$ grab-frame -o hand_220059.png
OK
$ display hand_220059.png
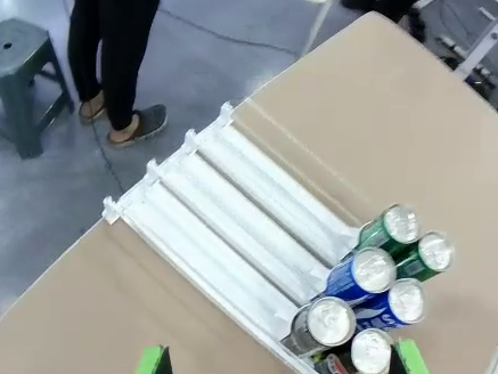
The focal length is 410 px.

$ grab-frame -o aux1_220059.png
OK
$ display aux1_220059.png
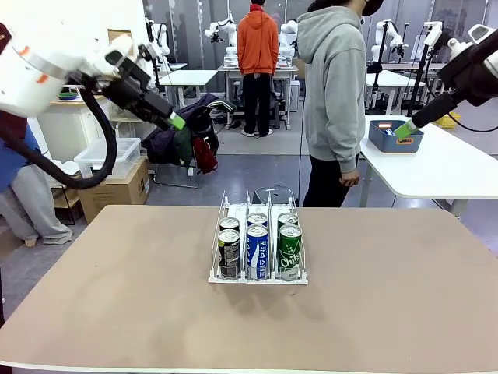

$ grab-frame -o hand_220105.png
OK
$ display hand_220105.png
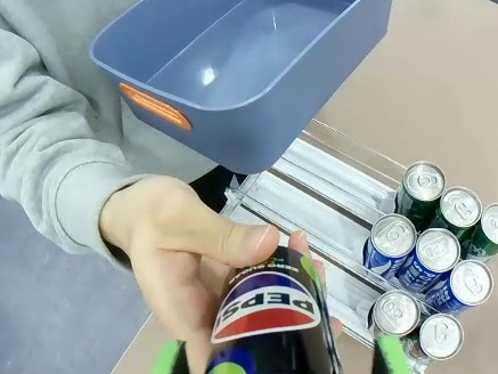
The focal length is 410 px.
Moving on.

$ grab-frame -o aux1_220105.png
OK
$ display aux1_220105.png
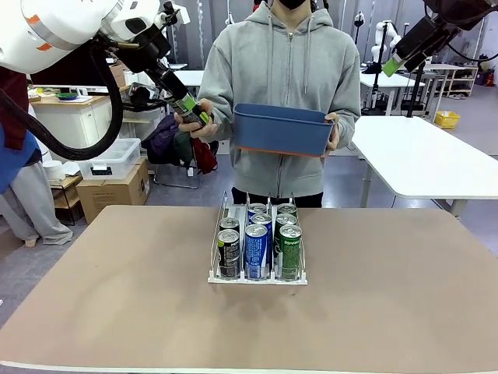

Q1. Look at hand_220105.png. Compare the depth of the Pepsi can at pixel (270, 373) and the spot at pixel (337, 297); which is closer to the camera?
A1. the Pepsi can at pixel (270, 373)

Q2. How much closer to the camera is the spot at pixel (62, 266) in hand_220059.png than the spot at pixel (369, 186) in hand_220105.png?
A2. 12.1 centimetres

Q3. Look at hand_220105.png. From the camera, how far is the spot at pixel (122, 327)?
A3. 148.7 centimetres

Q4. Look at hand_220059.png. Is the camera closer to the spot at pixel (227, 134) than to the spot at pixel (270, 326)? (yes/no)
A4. no

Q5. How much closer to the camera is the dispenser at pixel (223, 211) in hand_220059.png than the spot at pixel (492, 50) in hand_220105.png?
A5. 11.9 centimetres

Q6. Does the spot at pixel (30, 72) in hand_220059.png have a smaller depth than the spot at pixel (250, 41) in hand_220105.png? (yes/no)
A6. no

